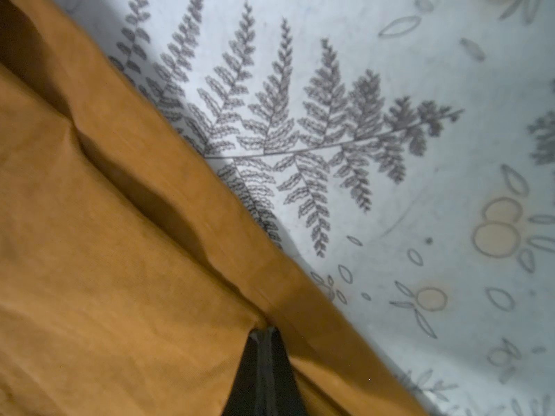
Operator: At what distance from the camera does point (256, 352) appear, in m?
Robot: approx. 0.078 meters
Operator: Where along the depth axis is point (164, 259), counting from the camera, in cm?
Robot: approx. 9.0 centimeters
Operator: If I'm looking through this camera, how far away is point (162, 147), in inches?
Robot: approx. 3.2 inches
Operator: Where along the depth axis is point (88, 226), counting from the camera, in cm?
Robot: approx. 8.9 centimeters
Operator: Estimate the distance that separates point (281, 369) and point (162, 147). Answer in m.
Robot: approx. 0.080 meters
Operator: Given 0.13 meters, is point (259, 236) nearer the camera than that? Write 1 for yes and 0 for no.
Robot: 1
